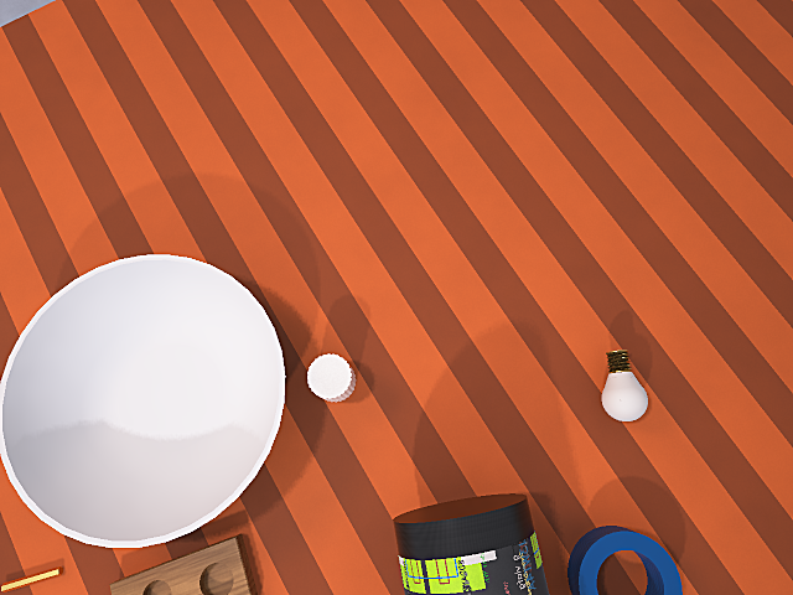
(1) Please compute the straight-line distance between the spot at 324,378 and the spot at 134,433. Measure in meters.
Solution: 0.112
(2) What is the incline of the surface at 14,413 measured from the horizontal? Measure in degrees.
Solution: 65
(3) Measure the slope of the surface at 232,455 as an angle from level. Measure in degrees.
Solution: 42
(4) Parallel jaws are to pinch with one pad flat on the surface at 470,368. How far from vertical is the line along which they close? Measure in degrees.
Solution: 0
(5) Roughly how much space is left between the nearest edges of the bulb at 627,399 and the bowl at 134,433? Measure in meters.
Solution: 0.167
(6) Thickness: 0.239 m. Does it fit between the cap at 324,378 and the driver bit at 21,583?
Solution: no
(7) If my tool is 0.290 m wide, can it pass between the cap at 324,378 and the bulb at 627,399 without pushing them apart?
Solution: no
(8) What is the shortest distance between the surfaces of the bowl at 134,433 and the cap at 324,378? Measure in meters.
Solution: 0.013
